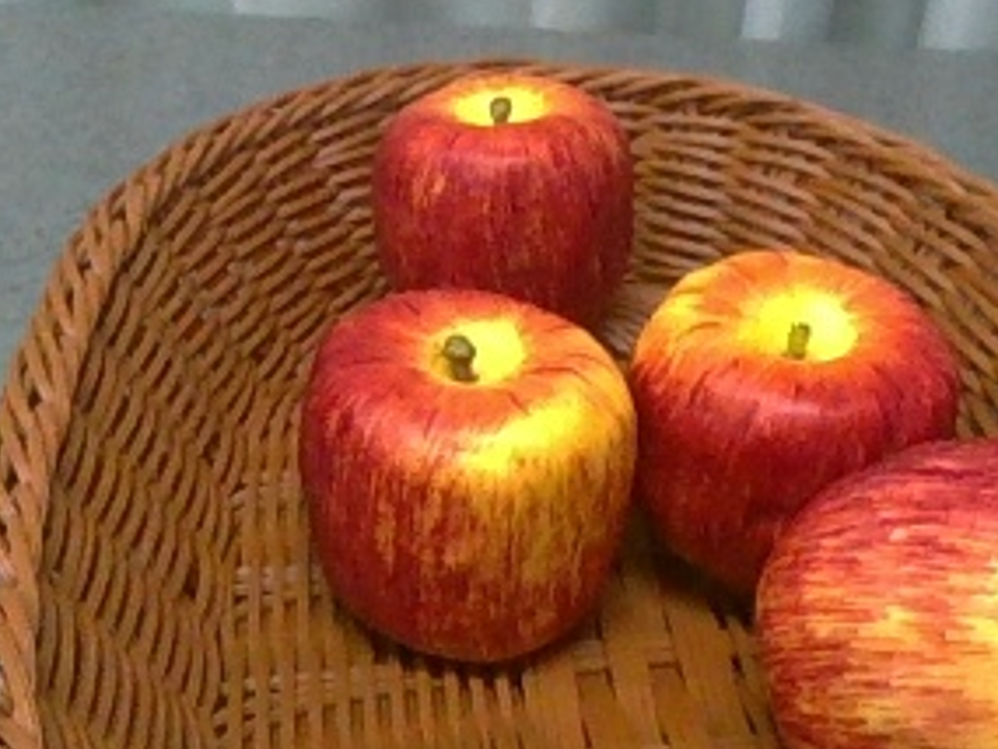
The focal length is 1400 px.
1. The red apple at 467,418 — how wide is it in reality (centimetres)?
6.5 centimetres
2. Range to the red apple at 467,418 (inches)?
10.4 inches
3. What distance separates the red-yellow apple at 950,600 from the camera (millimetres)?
216 millimetres
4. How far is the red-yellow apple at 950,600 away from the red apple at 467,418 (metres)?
0.090 metres
